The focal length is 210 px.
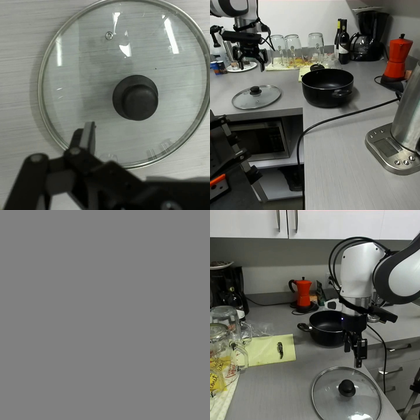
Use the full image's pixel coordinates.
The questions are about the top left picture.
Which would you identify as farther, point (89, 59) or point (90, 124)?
point (89, 59)

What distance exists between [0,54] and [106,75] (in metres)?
0.14

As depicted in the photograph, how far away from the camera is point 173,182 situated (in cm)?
9.5

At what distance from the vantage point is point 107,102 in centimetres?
31.4

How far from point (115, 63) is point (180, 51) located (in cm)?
9.6

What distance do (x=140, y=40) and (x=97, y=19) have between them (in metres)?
0.06

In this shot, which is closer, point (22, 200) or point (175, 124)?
point (22, 200)

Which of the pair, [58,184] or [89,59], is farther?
[89,59]

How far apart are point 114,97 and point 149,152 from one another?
122 millimetres

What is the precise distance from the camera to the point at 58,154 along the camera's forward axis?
0.33 meters

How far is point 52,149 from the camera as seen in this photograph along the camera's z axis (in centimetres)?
32.9

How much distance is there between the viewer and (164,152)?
344mm

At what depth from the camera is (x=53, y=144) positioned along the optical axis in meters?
0.33

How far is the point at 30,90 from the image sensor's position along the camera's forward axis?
30.0 cm

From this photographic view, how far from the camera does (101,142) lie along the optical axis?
13.07 inches

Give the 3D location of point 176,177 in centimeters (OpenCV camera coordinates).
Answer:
(12.4, 12.7, 36.7)

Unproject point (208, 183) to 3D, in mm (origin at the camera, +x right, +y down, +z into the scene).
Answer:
(47, 35, 94)
